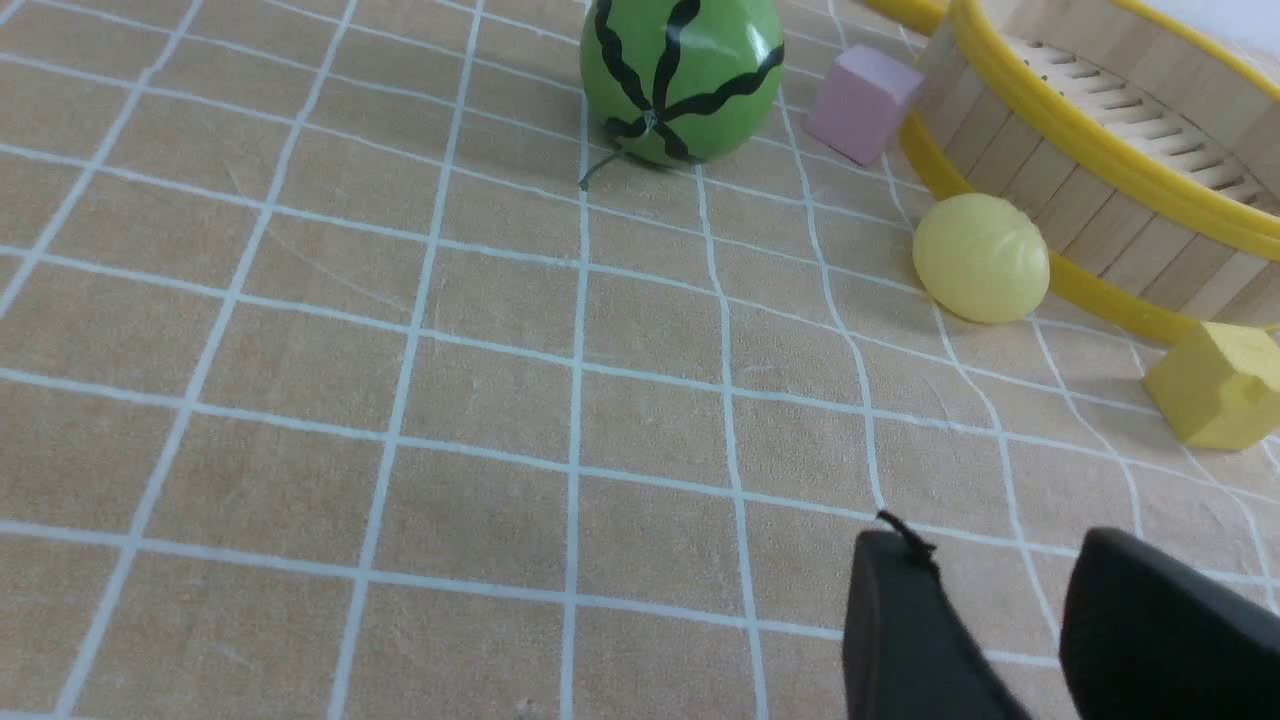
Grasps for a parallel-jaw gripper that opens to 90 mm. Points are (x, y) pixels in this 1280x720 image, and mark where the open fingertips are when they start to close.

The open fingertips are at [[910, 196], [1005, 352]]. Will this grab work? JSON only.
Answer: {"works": true}

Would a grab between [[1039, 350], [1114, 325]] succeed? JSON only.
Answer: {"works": false, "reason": "misses"}

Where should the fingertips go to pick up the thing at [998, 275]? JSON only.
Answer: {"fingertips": [[895, 214], [1042, 335]]}

